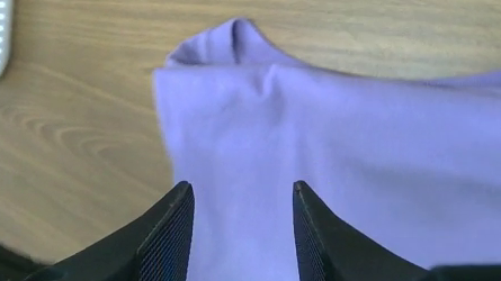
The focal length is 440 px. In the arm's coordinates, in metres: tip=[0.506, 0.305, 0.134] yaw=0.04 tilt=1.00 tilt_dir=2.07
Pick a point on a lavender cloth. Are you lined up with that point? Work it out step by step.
Lavender cloth: pixel (486, 169)
Going straight down, the gripper lands at: (357, 166)
Error right in the picture ≈ 0.061 m
Error up in the picture ≈ 0.001 m
Picture right, in the arm's axes = (cos(yaw), sin(yaw)) = (cos(0.04), sin(0.04)) = (0.999, 0.040)
Picture up, in the arm's axes = (-sin(yaw), cos(yaw)) = (-0.040, 0.999)
Move = error right * picture right + error up * picture up = 0.061 * (0.999, 0.040) + 0.001 * (-0.040, 0.999) = (0.061, 0.003) m
Target = tip + move = (0.506, 0.305) + (0.061, 0.003) = (0.567, 0.308) m
Length of the move = sqrt(0.061^2 + 0.003^2) = 0.061 m
Lined up (within 0.02 m)? 0.061 >= 0.02, so no
